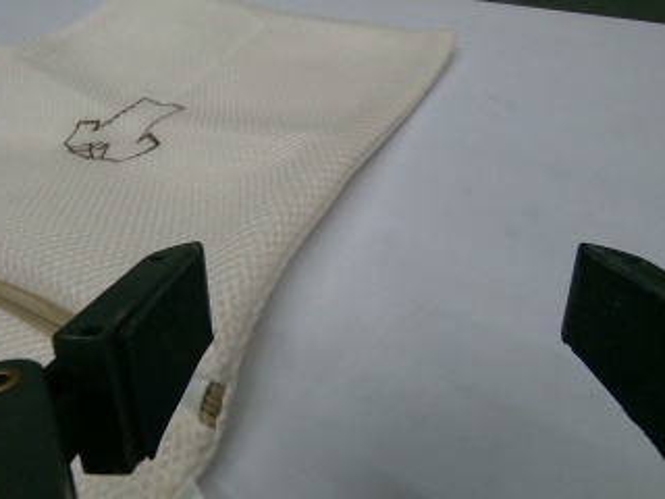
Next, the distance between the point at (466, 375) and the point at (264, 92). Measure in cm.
21.5 cm
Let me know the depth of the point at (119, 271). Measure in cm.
19.5 cm
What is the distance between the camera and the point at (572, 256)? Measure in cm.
19.5 cm
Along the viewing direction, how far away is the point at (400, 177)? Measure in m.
0.232 m
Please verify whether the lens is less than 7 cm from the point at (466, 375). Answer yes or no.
No
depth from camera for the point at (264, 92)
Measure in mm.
290 mm
